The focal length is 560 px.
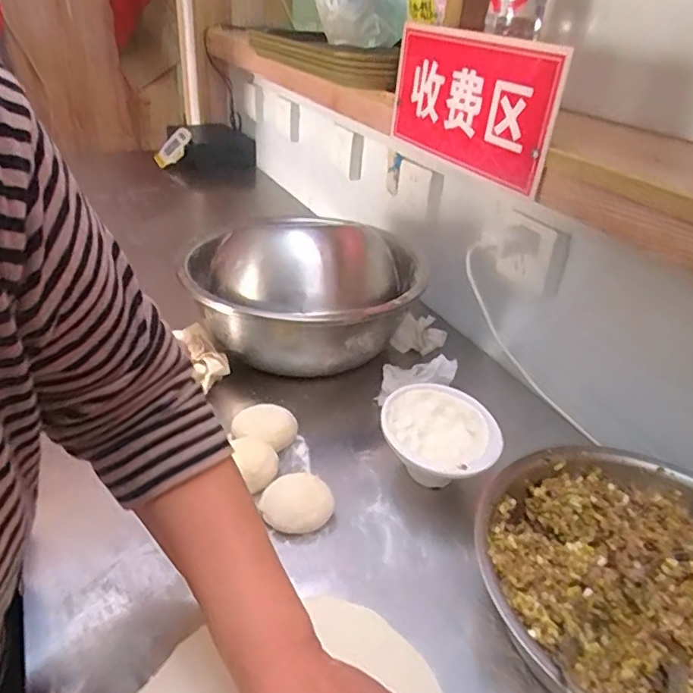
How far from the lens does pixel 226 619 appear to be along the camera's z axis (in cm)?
34.6

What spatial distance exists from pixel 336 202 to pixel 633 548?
0.85 metres

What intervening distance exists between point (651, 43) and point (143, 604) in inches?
34.14

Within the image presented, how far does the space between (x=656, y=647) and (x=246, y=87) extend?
1448mm

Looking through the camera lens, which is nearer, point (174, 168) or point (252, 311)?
point (252, 311)

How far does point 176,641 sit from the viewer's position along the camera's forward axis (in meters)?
0.42

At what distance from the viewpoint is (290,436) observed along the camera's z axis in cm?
60.8

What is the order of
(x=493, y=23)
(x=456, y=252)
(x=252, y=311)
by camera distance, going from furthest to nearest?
(x=456, y=252), (x=493, y=23), (x=252, y=311)

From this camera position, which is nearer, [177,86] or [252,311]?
[252,311]

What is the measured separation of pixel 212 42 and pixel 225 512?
1.47 m

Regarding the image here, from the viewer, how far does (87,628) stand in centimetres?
43.3

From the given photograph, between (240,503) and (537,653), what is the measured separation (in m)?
0.22

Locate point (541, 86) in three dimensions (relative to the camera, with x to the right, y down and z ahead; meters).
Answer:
(0.190, -0.253, 0.547)

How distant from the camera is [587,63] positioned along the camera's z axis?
0.85m

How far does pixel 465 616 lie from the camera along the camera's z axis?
0.46 meters

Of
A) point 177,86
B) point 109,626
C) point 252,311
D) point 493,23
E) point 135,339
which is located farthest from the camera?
point 177,86

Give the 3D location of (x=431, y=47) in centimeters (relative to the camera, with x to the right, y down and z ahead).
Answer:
(10.6, -37.0, 69.6)

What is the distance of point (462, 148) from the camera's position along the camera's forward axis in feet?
2.24

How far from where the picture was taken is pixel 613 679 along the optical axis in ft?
1.30

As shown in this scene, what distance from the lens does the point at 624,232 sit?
0.53 meters

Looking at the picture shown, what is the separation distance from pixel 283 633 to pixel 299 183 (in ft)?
3.56

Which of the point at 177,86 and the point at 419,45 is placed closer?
the point at 419,45

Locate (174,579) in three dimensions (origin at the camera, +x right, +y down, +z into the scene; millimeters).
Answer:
(-146, 197, 474)
